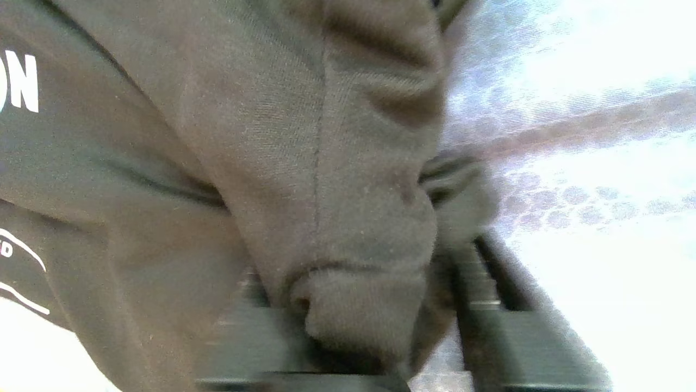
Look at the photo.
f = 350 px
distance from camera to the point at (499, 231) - 12.3 cm
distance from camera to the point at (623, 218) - 11.2 cm
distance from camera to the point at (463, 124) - 11.8 cm
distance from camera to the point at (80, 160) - 13.4 cm
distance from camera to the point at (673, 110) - 10.3 cm
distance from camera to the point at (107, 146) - 12.9 cm
